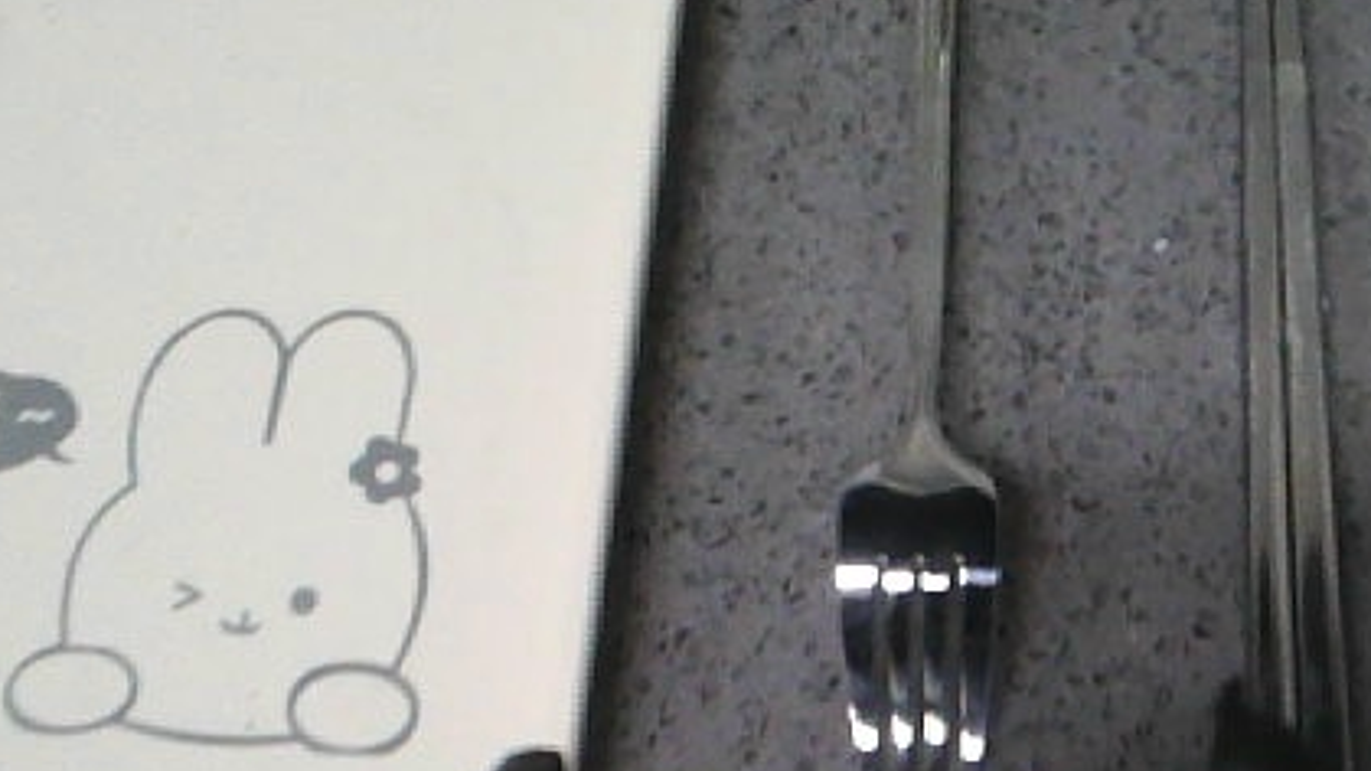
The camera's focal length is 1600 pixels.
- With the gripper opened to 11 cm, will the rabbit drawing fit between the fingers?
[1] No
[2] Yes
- [2]
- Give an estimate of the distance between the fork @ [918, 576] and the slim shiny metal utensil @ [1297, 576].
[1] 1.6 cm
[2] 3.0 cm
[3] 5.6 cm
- [3]
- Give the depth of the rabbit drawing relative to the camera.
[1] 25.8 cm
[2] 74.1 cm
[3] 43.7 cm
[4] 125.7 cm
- [1]
